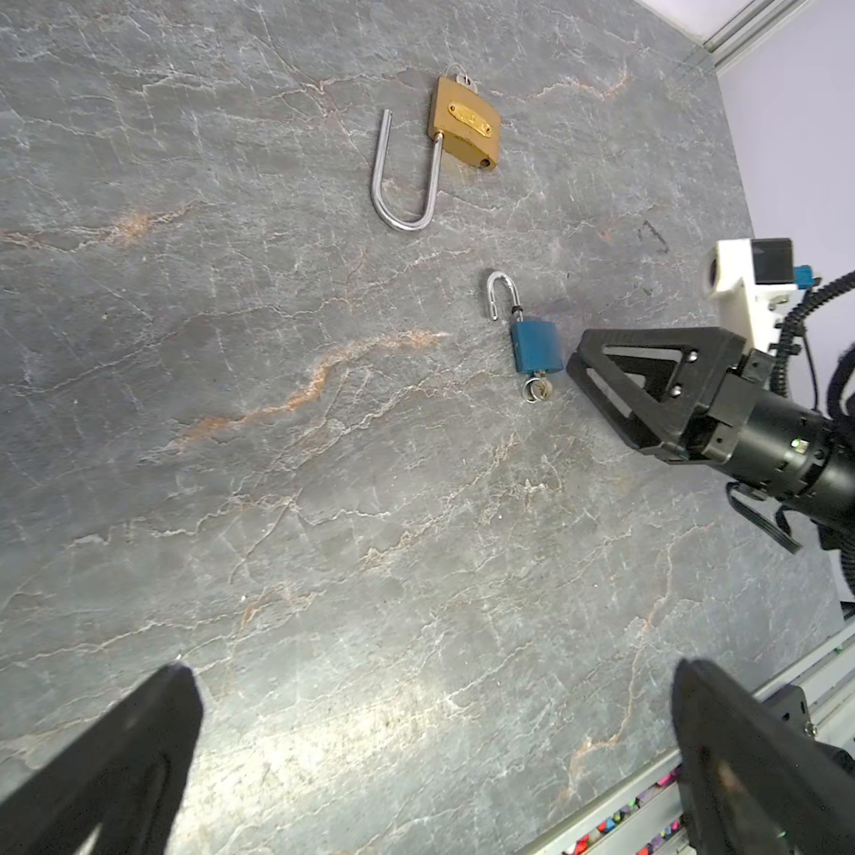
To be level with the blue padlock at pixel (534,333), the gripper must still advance 28.2 centimetres.
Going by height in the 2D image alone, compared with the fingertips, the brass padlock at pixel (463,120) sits higher.
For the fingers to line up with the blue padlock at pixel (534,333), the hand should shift 8.4 centimetres right.
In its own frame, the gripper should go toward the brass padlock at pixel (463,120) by 3.2 centimetres right and 11.4 centimetres up.
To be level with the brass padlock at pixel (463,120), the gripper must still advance 34.4 centimetres.
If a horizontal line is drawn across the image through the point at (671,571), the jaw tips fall below it.
